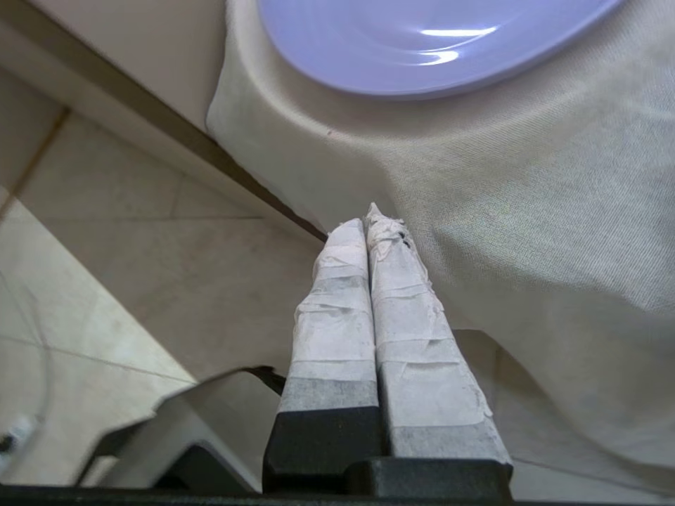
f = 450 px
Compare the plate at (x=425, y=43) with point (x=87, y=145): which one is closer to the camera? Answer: the plate at (x=425, y=43)
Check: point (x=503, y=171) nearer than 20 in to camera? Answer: yes
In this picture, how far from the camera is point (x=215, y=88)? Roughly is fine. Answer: 12 in
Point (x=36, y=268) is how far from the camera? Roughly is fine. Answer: 47 in
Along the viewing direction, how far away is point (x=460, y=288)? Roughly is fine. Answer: 9 in
